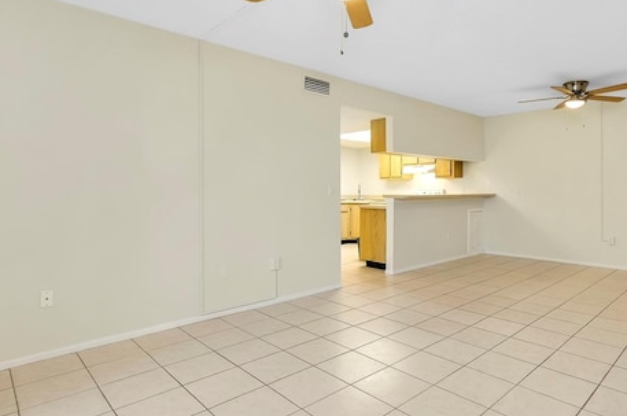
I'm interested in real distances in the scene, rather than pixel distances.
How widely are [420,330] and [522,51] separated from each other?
9.39 ft

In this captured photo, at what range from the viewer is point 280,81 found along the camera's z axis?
13.4 feet

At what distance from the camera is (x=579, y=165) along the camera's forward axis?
548 cm

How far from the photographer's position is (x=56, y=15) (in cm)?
301

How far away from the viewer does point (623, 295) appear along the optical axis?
3.91 metres

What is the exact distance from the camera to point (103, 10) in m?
3.12

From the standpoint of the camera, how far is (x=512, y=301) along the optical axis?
389cm

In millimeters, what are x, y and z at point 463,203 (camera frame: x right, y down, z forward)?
(2696, -78, 6492)

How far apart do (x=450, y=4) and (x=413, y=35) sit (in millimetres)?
601

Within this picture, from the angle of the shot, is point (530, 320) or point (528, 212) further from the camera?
point (528, 212)

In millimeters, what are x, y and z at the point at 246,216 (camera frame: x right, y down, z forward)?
(-644, 73, 3935)

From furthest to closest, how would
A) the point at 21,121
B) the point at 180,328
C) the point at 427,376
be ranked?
the point at 180,328
the point at 21,121
the point at 427,376

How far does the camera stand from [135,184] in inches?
132

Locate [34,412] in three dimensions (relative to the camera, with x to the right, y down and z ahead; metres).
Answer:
(-1.50, 1.11, 2.36)

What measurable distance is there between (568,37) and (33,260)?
467cm

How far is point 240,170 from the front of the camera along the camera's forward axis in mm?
3880

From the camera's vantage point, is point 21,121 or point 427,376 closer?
point 427,376

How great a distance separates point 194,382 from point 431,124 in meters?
4.81

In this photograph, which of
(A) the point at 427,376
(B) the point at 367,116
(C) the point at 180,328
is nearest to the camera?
(A) the point at 427,376

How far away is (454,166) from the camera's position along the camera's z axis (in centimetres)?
689

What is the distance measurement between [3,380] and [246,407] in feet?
5.46

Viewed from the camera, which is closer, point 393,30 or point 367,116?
point 393,30

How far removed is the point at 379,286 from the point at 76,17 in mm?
3925
